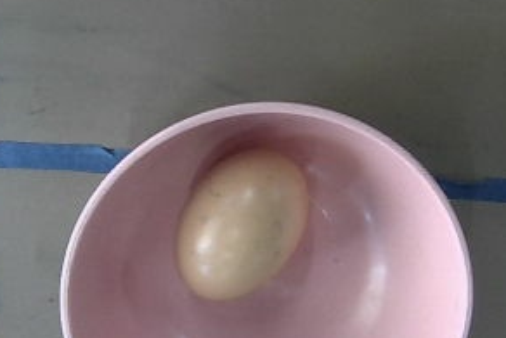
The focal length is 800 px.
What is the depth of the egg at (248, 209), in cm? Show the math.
Physical span ≈ 5.7 cm
Opposite edges: (205, 297), (277, 152)
Apparent span = √((277 - 205)² + (297 - 152)²) = 162 px
Distance from the camera = focal length × physical span / apparent span = 800 × 5.7 / 162 = 28.1 cm
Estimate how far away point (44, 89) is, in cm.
30.0
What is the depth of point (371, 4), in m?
0.30
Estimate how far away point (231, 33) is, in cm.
29.9
